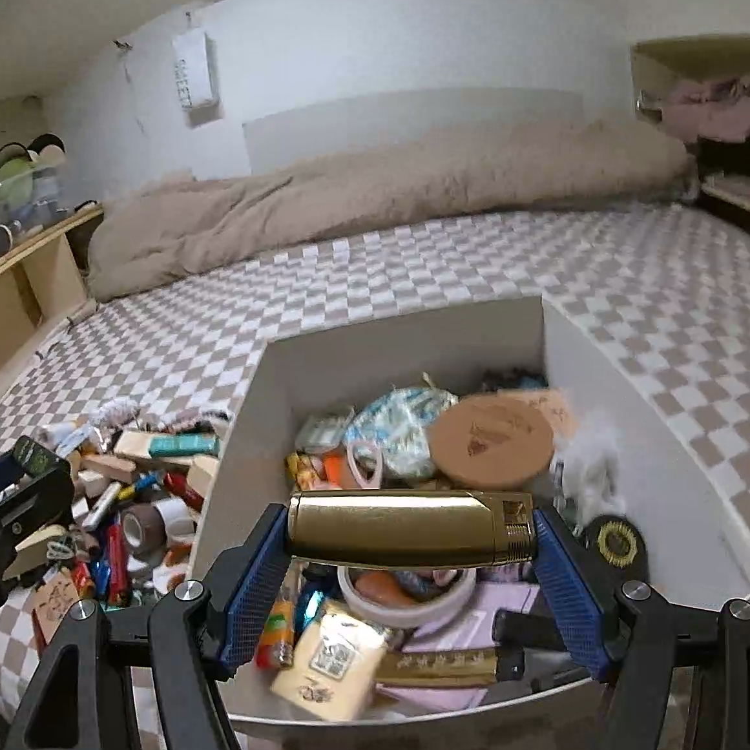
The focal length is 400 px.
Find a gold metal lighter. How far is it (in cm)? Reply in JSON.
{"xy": [409, 526], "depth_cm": 10.7}
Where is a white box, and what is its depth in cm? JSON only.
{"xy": [409, 349], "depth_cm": 36.7}
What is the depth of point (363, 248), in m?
0.892
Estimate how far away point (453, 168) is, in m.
0.892
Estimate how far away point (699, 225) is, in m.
0.790
